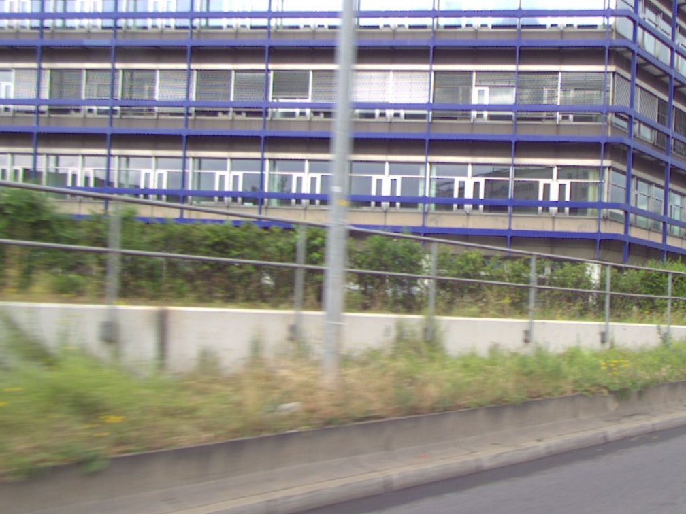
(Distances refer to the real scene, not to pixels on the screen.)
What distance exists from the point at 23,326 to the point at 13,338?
13 cm

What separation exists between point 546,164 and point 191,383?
80.6 feet

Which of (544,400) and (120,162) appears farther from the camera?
(120,162)

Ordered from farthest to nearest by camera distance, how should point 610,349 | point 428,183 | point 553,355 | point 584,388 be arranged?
point 428,183
point 610,349
point 553,355
point 584,388

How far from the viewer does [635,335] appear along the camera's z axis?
1155cm

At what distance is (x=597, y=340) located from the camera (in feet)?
35.7

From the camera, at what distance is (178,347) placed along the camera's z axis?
7.08m

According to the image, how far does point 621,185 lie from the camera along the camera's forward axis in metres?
31.0

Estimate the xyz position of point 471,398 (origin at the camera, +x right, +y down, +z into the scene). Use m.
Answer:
(1.32, 1.38, 6.72)

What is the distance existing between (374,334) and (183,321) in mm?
2405

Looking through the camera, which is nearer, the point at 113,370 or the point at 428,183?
the point at 113,370

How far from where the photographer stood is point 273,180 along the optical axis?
31.2m

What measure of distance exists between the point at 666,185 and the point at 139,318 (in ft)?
91.2

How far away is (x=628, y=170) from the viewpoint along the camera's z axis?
26.7 meters

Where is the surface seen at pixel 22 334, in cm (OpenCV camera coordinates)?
(-277, 66, 625)

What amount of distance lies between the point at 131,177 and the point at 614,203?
21880 mm

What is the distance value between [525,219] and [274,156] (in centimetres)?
1127

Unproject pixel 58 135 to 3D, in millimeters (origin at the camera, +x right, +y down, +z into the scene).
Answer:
(-12981, -5341, 33381)

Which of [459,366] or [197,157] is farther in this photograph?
[197,157]

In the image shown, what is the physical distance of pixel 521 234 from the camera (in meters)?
27.8

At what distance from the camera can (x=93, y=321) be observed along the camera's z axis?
663cm

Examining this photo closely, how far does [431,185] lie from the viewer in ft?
95.6

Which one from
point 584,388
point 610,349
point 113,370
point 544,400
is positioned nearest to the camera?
point 113,370
